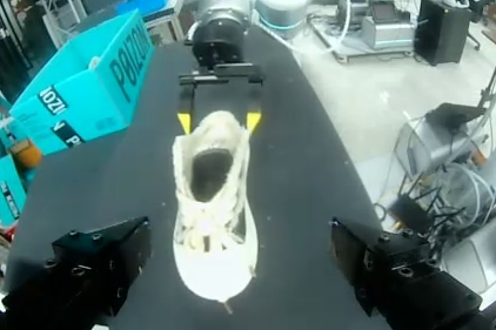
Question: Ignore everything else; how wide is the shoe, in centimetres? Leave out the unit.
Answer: 7.4

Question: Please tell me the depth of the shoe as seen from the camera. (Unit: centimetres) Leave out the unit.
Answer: 23.3

